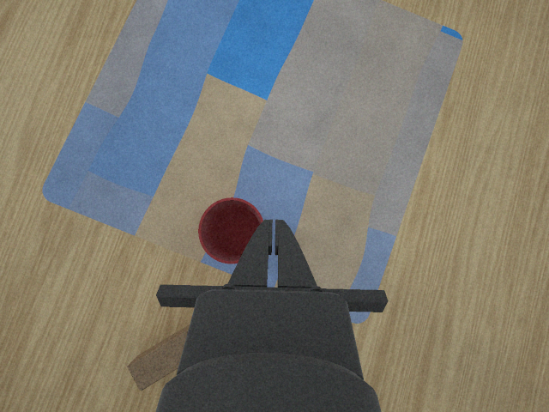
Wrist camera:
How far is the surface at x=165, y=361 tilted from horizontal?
0°
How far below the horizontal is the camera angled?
84°
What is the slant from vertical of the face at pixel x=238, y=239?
90°
